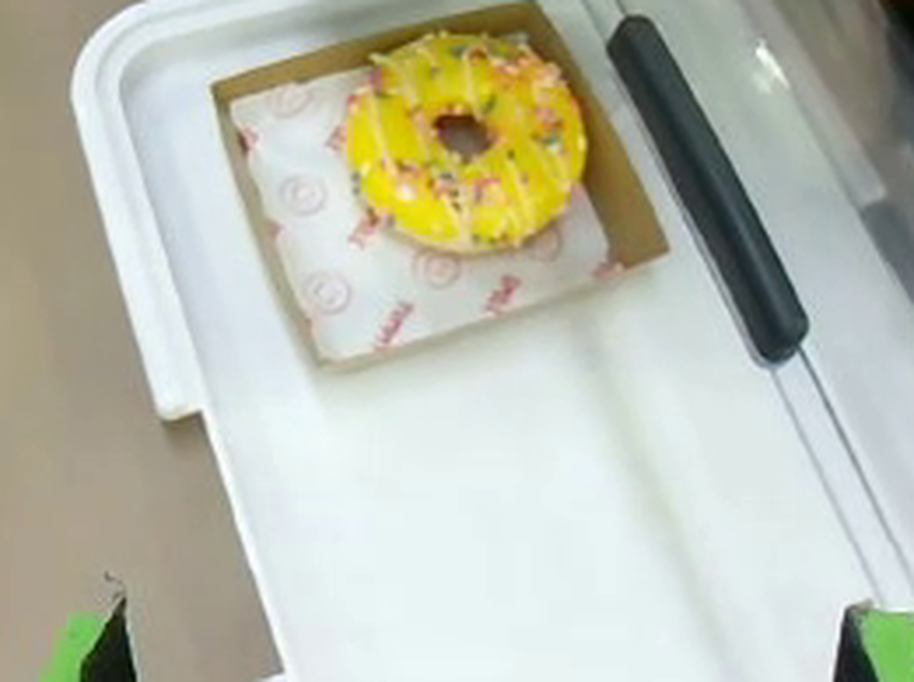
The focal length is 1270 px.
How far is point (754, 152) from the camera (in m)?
0.532
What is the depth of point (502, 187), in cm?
48.2
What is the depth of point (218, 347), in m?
0.465
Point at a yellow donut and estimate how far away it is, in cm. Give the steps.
Pixel: (495, 190)
Edge pixels: (344, 141), (583, 141)
Size in the image = 583 - 344 = 239 px
Physical size: about 9.3 cm
Depth = focal length * physical size / size in the image = 1270 * 9.3 / 239 = 49.4 cm
